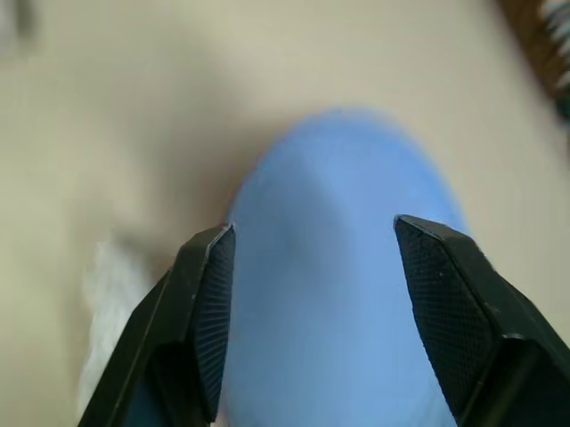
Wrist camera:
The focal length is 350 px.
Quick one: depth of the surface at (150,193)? 6.2 inches
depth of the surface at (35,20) 5.7 inches
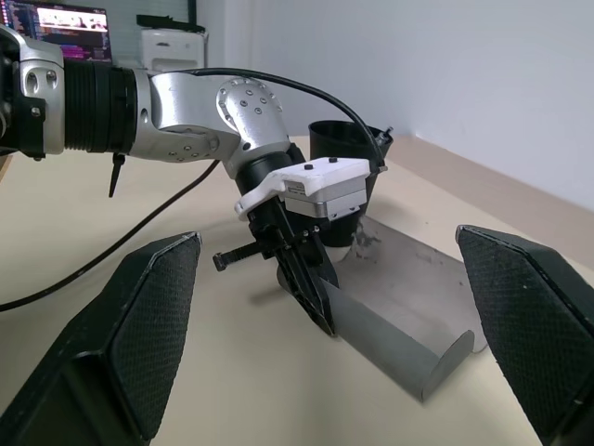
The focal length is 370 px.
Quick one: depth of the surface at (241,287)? 11.8 inches
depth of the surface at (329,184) 8.4 inches
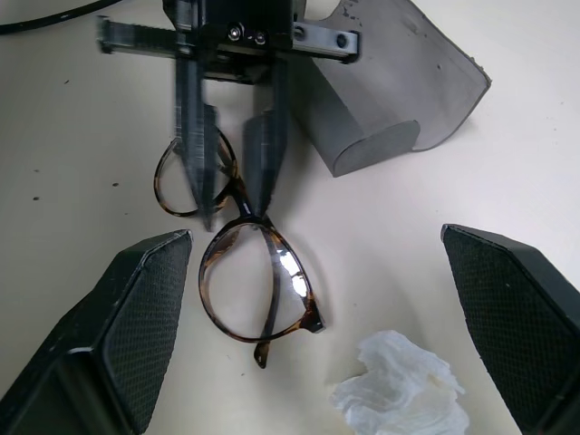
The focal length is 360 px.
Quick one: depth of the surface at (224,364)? 5.7 inches
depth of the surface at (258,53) 5.6 inches
